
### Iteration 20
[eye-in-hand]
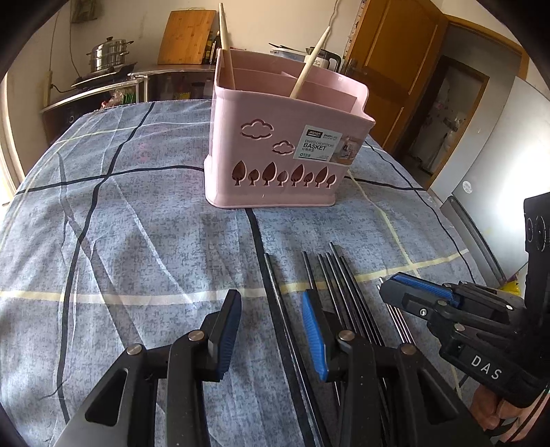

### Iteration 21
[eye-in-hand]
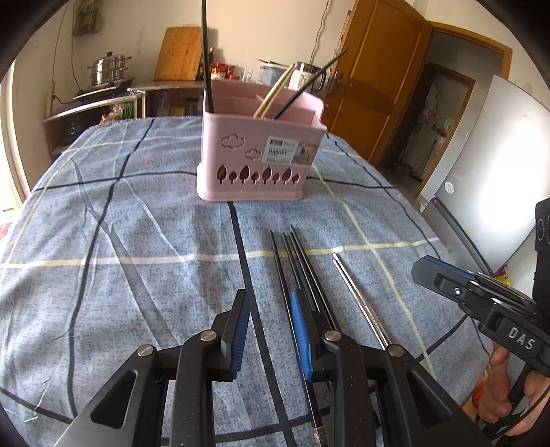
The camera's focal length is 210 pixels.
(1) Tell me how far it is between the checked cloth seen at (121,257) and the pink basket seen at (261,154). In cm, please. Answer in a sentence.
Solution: The distance is about 18.7 centimetres.
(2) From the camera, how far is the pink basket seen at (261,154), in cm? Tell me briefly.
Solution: Close to 22.9 centimetres.
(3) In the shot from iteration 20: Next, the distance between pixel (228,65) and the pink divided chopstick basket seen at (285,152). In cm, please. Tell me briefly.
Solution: Straight line: 9.2 centimetres.
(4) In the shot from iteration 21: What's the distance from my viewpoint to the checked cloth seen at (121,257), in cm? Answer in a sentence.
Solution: The depth is 16.4 centimetres.
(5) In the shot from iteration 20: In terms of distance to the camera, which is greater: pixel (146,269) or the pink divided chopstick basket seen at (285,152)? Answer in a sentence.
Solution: That's the pink divided chopstick basket seen at (285,152).
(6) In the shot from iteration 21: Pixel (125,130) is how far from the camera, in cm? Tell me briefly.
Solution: 35.6 centimetres.
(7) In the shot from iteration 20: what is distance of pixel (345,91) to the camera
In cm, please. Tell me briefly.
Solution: Estimated at 18.5 centimetres.
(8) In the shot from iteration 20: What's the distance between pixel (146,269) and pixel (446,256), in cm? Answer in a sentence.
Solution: My estimate is 36.4 centimetres.
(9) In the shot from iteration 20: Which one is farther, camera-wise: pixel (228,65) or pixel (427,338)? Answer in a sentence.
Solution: Pixel (427,338) is further.
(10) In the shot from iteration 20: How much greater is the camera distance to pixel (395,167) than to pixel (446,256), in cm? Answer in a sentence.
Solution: Pixel (395,167) is farther by 15.0 centimetres.
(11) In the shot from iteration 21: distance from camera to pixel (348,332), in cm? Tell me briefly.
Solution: Looks like 17.3 centimetres.
